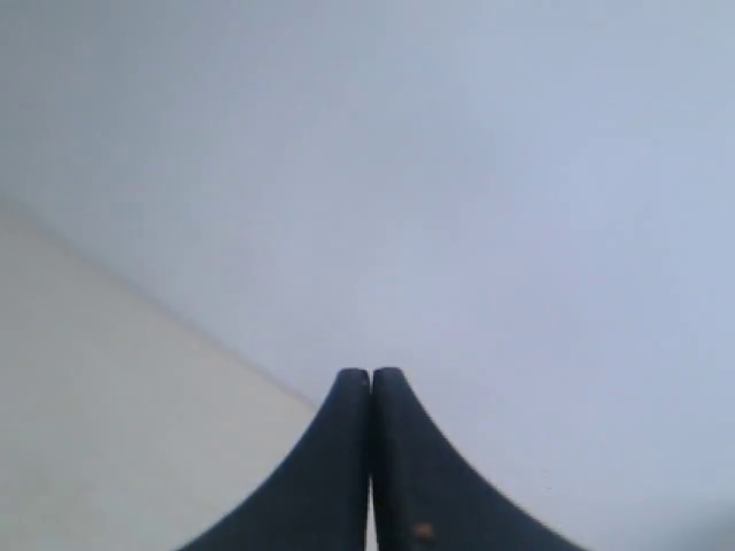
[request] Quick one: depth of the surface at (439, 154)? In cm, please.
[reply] 55.2 cm
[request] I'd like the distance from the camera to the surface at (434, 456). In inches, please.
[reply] 3.2 in
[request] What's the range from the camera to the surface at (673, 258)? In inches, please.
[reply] 20.3 in
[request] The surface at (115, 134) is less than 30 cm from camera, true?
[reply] No
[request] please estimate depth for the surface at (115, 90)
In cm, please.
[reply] 65.9 cm
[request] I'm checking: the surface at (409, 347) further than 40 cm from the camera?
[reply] Yes
